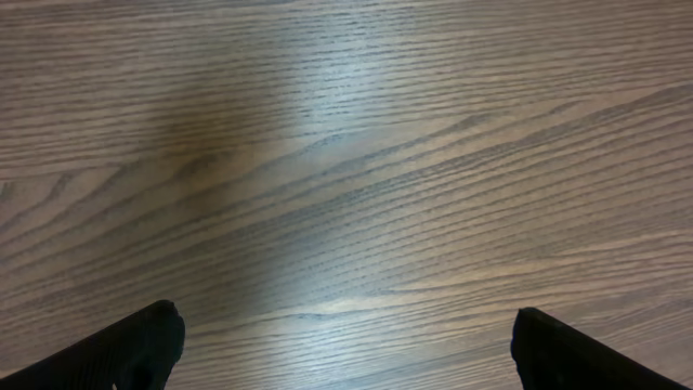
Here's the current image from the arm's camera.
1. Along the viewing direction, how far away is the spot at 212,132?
22.0 centimetres
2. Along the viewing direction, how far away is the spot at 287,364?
26.8 centimetres
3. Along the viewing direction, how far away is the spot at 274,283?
25.0 centimetres
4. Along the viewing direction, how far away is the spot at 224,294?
24.6 centimetres
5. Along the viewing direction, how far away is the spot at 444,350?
29.0 centimetres
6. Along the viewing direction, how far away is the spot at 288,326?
26.1 centimetres
